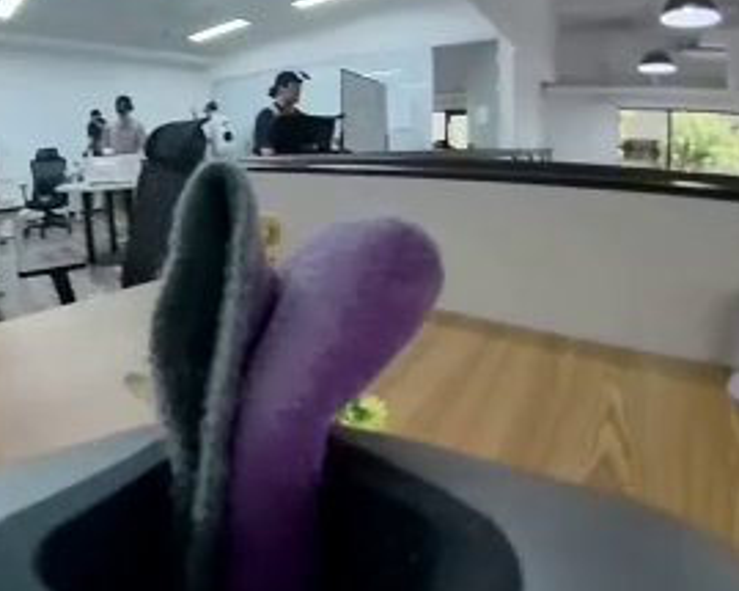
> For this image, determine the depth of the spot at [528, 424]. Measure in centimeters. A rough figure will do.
45 centimeters
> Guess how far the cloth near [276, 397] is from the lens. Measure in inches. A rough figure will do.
3 inches
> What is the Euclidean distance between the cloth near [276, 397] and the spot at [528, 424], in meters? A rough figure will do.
0.44 meters
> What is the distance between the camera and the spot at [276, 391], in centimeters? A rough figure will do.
8 centimeters
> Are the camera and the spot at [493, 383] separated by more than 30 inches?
No
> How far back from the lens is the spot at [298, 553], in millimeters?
82 millimeters
